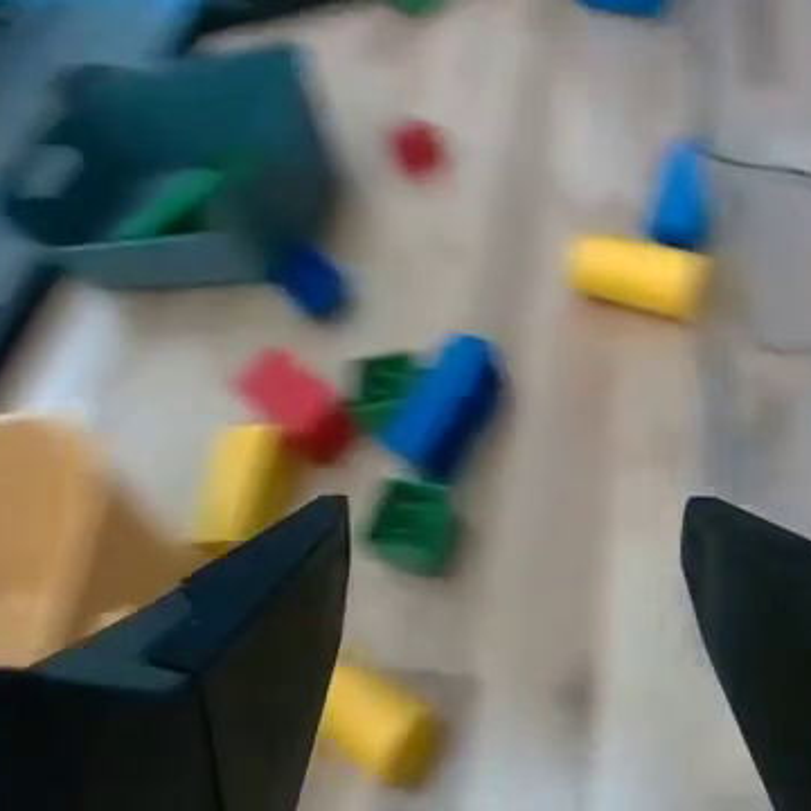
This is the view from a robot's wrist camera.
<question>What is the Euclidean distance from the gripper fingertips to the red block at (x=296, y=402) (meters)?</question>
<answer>0.259 m away.</answer>
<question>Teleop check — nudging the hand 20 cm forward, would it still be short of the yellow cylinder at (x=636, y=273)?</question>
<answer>yes</answer>
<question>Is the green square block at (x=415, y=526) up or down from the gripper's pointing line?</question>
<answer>The gripper should go down.</answer>
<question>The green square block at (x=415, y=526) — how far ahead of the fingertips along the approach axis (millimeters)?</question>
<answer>Estimated 177 mm.</answer>
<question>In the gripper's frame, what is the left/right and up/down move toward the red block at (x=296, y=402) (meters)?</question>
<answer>Move 0.086 m to the left and 0.061 m down.</answer>
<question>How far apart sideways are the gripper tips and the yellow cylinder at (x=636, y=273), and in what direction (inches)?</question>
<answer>3.0 in to the right.</answer>
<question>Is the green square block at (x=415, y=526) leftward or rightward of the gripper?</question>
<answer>Confirmed: left.</answer>
